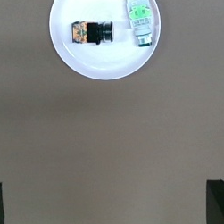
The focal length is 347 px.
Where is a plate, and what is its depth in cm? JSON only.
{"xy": [102, 63], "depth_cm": 60.0}
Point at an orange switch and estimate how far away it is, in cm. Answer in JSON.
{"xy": [90, 32], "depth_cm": 56.2}
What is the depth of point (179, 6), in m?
0.58
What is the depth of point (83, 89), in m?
0.61
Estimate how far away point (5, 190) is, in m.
0.65
